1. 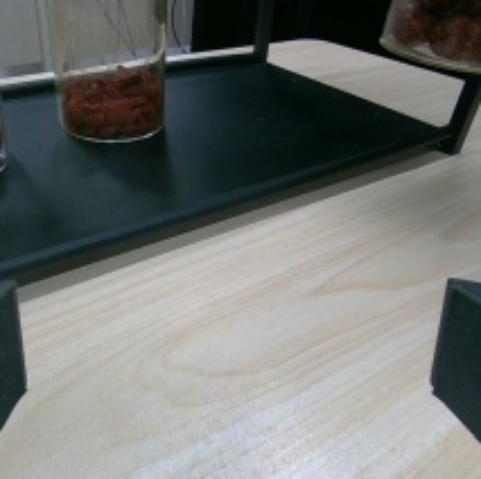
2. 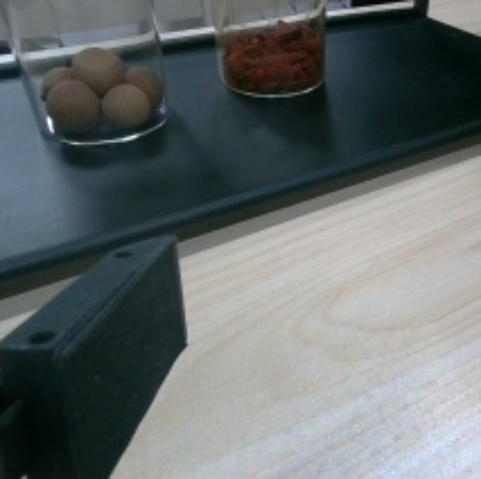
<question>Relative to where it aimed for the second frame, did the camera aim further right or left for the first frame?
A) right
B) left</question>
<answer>A</answer>
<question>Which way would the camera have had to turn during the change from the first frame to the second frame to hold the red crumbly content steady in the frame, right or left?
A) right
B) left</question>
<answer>A</answer>
